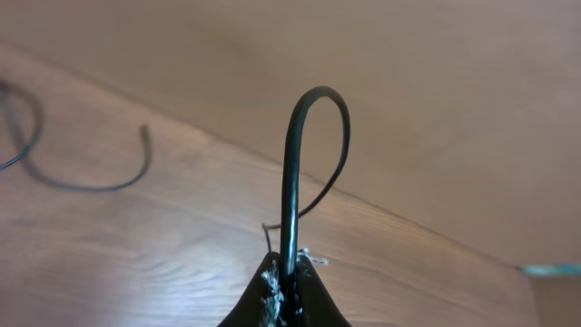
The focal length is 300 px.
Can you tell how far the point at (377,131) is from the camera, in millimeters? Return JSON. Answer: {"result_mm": 512}
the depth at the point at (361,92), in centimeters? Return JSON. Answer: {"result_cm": 44.6}
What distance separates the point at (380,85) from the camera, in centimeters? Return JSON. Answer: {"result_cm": 43.1}
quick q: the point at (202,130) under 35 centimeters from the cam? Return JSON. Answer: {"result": false}
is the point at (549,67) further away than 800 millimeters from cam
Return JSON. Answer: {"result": false}
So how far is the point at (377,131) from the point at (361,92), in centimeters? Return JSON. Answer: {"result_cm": 9.4}
